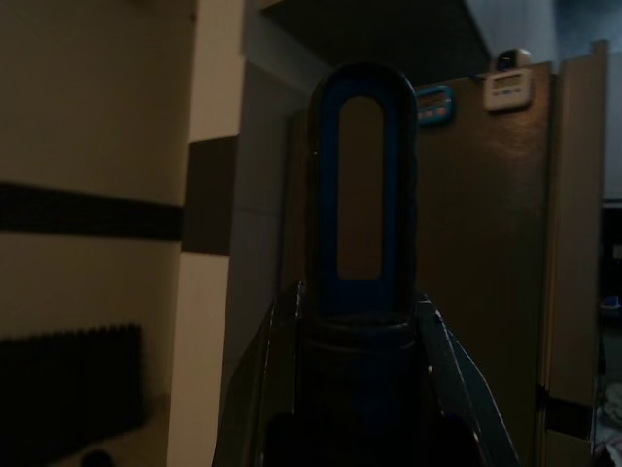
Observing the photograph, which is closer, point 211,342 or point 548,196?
point 548,196

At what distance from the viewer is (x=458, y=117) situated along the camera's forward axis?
0.566 meters

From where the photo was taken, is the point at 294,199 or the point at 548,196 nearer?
the point at 548,196

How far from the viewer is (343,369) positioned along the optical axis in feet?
0.241

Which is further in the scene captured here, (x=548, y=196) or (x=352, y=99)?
(x=548, y=196)

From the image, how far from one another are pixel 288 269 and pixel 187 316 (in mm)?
217

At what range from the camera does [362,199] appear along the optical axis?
7.7cm

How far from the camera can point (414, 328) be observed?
0.076 meters

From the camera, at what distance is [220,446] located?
67 millimetres

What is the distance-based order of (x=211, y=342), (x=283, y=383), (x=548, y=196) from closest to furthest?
(x=283, y=383), (x=548, y=196), (x=211, y=342)

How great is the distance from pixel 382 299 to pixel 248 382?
2.9cm

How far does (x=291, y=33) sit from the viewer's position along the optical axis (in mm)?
826

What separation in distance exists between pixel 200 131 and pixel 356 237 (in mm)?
764

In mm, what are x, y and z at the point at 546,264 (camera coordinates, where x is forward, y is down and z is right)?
(499, 35, 296)

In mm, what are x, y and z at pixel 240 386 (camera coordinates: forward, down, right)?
(71, 27, -13)

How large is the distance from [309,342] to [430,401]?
0.024m

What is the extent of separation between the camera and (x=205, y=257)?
74.6cm

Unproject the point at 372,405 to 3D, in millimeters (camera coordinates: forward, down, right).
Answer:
(74, 32, 11)

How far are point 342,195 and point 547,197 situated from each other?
0.515m

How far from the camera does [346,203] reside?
0.252 feet

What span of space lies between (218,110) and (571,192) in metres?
0.594

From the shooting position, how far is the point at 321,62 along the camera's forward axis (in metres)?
0.891

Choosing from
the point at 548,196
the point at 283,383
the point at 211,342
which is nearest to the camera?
the point at 283,383
